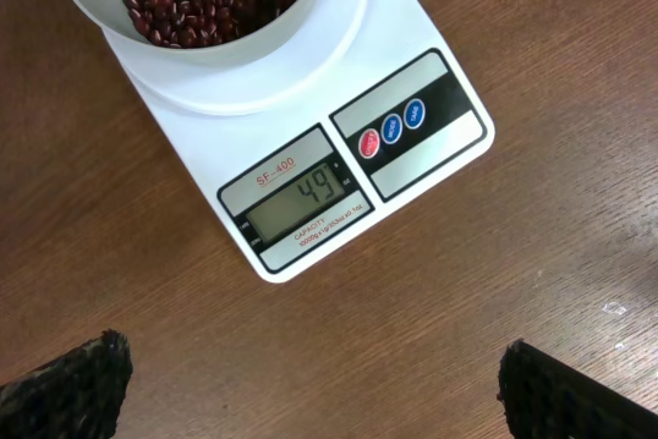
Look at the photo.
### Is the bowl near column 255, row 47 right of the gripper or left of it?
Left.

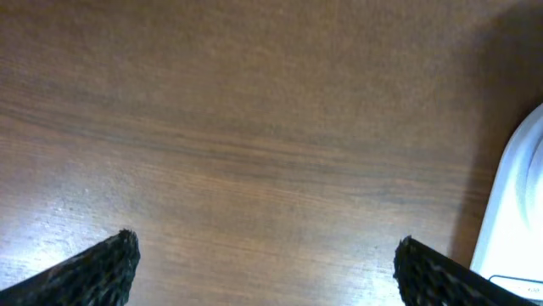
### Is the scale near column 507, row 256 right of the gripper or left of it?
Right.

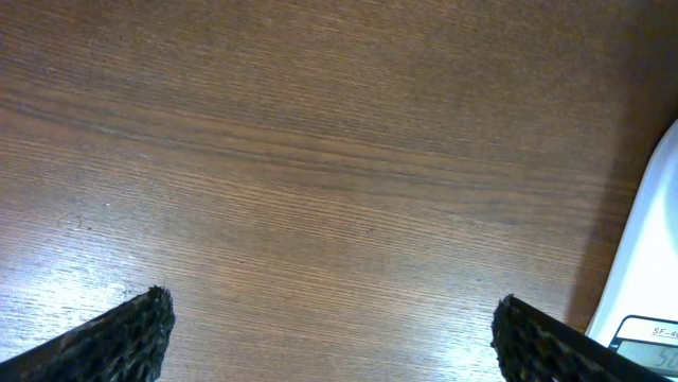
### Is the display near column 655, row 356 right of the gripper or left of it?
Right.

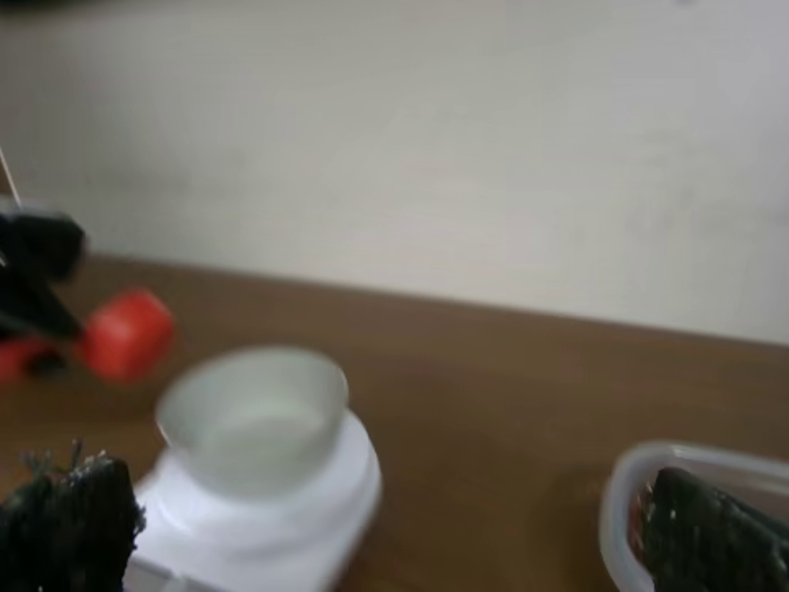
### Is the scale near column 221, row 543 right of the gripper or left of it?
Left.

